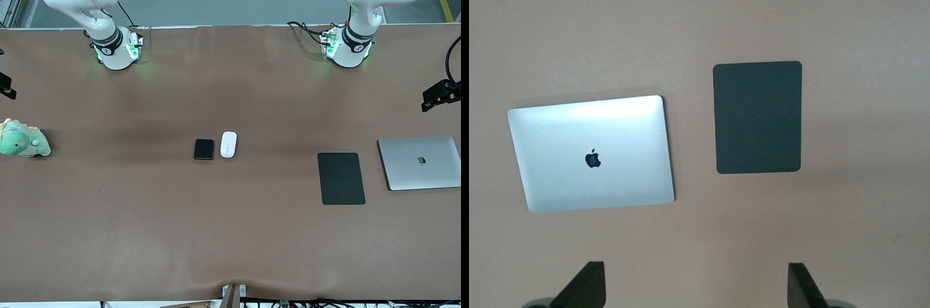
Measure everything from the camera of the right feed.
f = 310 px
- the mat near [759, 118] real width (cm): 16.3
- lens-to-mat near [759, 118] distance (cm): 59.3
